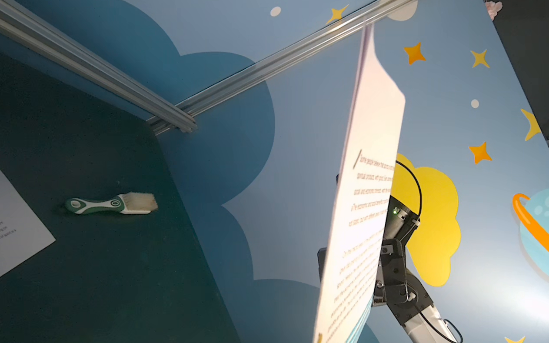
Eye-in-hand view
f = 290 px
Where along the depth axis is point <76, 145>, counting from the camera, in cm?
About 52.1 centimeters from the camera.
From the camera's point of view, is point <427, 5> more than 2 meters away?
no
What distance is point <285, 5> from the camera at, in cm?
Somewhere near 63.1 centimeters.
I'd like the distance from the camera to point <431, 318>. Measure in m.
Its depth is about 0.379 meters.
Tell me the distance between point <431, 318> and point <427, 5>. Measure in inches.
Around 29.0 inches, point to point.
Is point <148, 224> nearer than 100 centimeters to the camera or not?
yes
